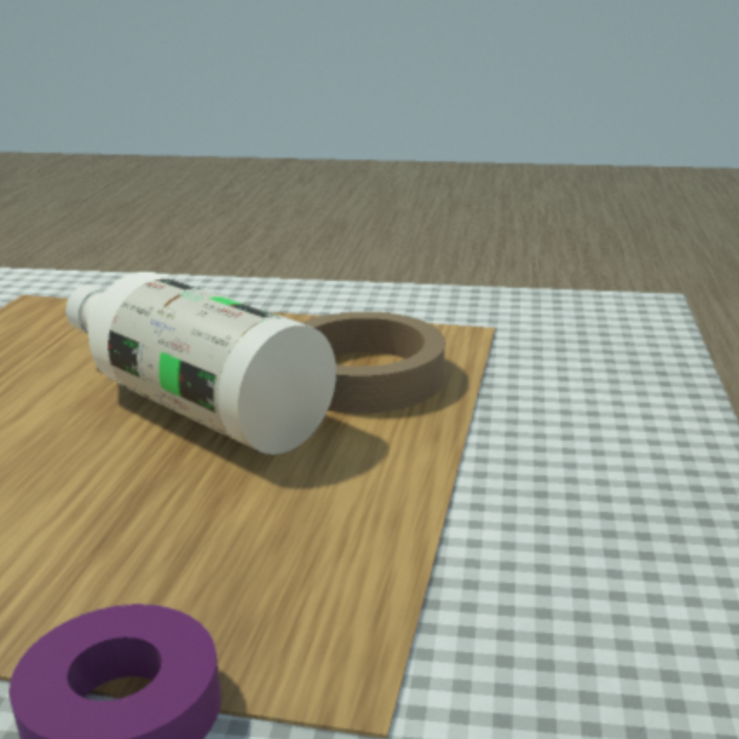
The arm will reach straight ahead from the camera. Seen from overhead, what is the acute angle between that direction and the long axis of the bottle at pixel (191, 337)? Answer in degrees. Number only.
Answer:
47
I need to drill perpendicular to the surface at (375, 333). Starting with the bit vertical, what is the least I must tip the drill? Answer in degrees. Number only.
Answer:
90
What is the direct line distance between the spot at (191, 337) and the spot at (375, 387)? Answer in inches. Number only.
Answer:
4.2
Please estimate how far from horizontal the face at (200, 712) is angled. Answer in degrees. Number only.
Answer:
89
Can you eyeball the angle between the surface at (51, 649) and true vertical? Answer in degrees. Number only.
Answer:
90
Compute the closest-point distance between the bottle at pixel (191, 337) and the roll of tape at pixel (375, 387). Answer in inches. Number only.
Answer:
0.3
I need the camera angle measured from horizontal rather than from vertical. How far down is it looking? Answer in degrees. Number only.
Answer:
24
